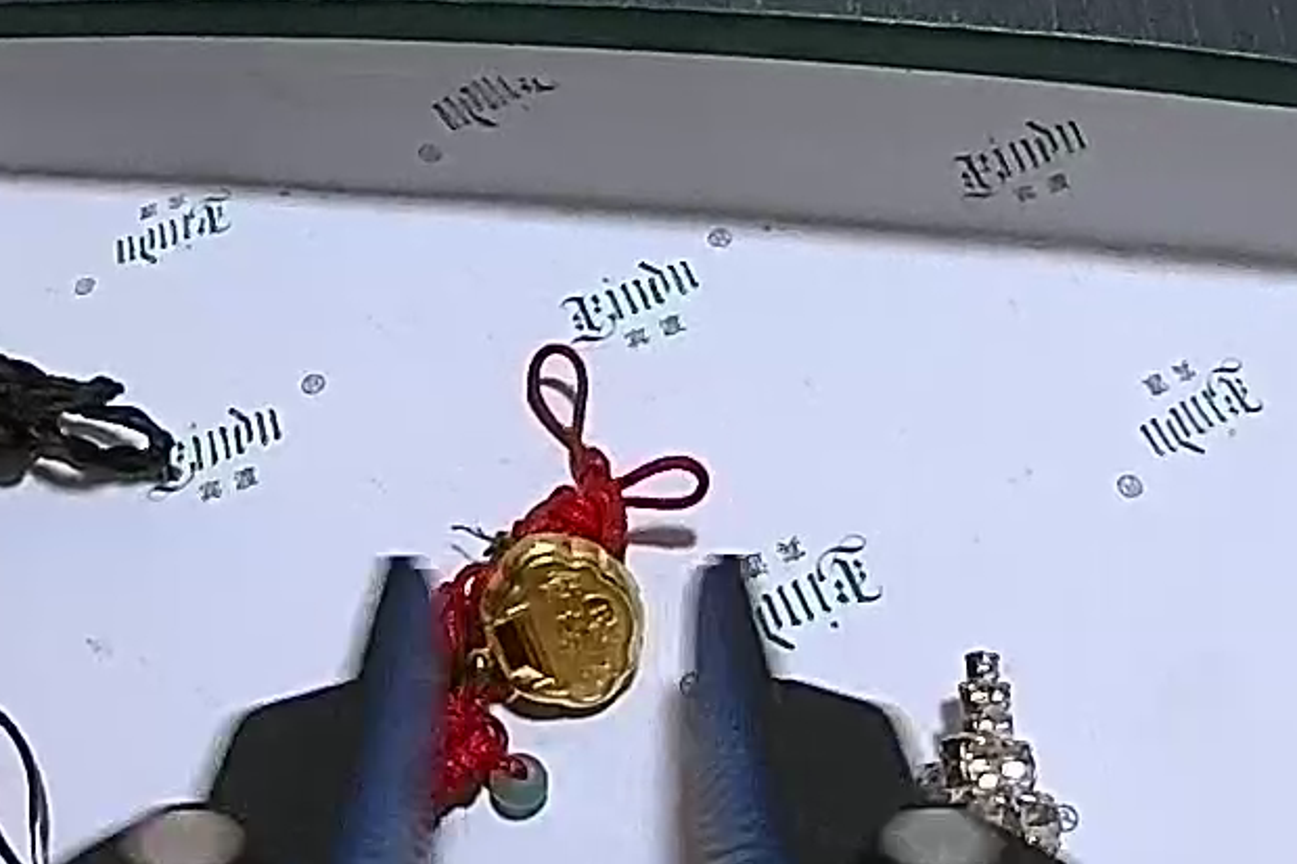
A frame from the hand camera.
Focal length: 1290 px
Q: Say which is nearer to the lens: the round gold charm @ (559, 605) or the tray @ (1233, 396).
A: The round gold charm.
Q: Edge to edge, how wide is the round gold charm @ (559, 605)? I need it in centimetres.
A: 1.7 centimetres.
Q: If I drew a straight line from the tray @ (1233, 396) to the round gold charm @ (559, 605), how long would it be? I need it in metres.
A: 0.093 metres.
